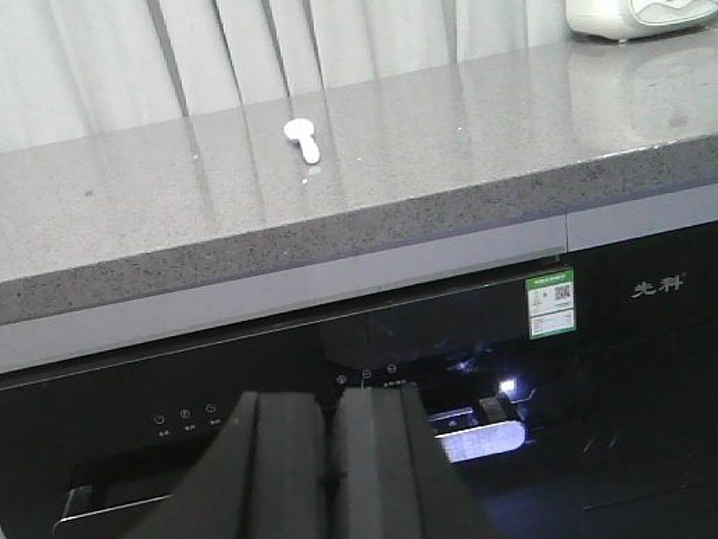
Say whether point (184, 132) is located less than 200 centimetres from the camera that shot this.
yes
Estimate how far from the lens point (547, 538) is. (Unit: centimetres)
79.2
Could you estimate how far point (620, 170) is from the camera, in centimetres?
62.1
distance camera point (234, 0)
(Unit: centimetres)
111.9
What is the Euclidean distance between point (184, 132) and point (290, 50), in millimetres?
245
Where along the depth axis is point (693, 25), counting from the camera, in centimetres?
105.6
